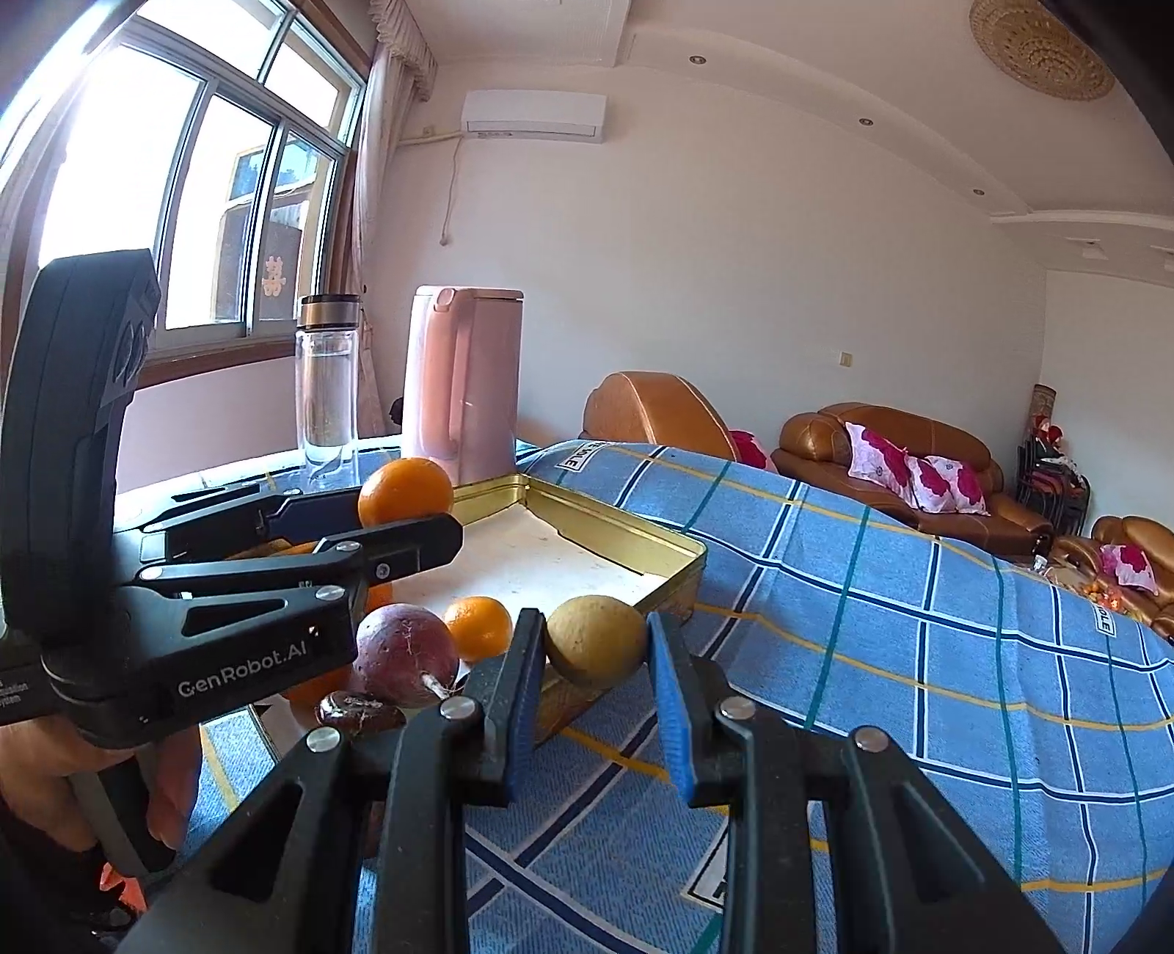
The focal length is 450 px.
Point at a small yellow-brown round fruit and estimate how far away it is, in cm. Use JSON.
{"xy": [596, 641], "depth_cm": 10.8}
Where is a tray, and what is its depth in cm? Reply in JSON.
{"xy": [544, 544], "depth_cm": 38.0}
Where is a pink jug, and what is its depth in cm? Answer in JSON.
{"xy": [467, 332], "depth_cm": 39.2}
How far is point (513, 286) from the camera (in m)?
2.27
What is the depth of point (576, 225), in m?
2.16
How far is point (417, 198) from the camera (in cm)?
201.0
